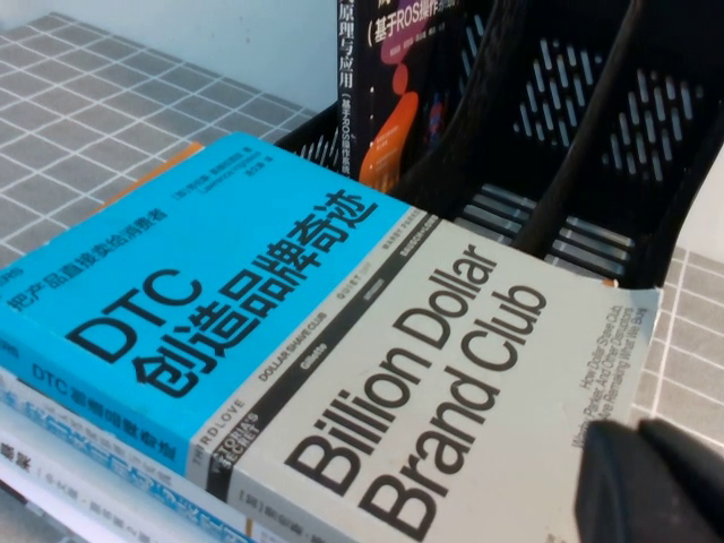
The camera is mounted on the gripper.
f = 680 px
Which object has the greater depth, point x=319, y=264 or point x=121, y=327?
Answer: Point x=319, y=264.
